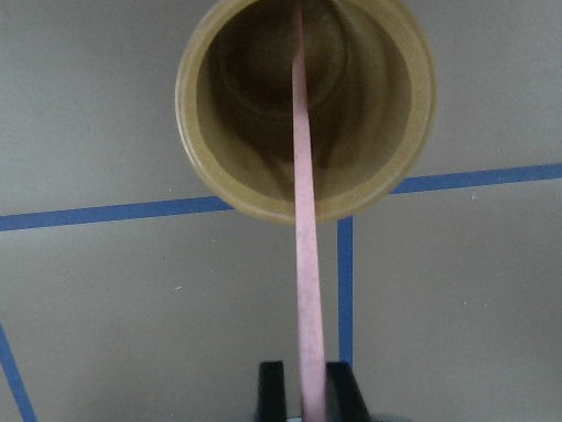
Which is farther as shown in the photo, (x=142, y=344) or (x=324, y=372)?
(x=142, y=344)

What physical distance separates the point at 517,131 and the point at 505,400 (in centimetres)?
22.3

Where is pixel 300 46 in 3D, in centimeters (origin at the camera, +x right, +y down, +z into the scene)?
(0.9, -7.3, 22.7)

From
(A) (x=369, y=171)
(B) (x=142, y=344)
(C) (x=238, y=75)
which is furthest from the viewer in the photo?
(B) (x=142, y=344)

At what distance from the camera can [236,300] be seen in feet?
1.125

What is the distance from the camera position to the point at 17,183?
0.970 feet

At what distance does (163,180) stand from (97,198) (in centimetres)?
4.2

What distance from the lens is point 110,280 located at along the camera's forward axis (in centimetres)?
32.9

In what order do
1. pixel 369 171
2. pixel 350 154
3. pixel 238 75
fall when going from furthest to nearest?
1. pixel 238 75
2. pixel 350 154
3. pixel 369 171

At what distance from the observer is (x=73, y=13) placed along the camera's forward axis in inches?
10.10

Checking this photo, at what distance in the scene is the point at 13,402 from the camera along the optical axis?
0.371 m

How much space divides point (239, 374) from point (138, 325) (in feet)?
0.272

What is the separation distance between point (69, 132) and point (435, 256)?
23.9 centimetres

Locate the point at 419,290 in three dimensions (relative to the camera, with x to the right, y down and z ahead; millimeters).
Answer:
(94, 54, 349)

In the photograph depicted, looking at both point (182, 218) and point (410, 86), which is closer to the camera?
point (410, 86)

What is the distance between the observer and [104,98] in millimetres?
277

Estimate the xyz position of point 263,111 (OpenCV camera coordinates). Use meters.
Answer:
(-0.009, -0.052, 0.269)

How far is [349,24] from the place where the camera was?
0.235 metres

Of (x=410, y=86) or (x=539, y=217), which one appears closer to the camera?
(x=410, y=86)

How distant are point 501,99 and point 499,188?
57mm

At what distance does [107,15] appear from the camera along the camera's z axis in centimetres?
25.8

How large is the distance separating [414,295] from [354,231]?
0.068m

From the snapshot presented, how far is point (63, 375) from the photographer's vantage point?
362 mm
